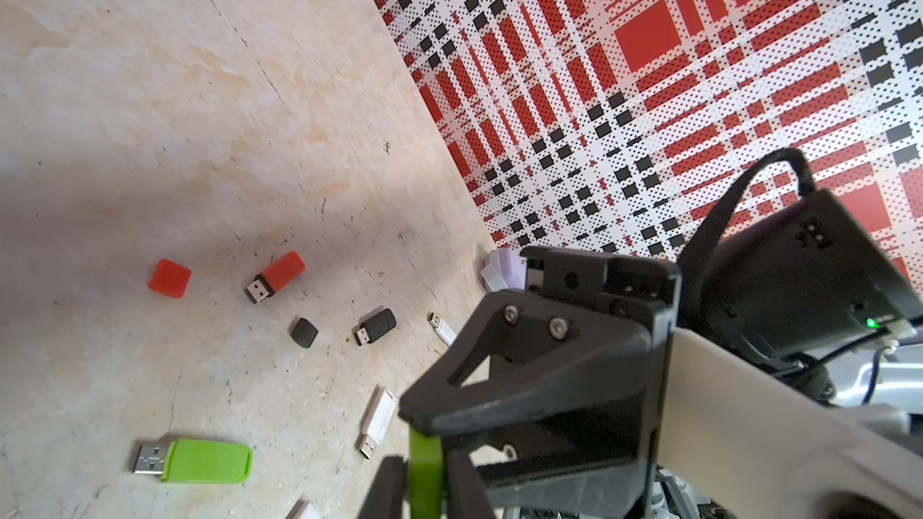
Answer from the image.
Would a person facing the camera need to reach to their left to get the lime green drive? No
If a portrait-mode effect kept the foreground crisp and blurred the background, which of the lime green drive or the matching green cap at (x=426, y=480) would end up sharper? The matching green cap
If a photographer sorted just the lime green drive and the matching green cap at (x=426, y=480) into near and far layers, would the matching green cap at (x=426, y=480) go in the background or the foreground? The foreground
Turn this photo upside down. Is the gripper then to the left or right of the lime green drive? Left
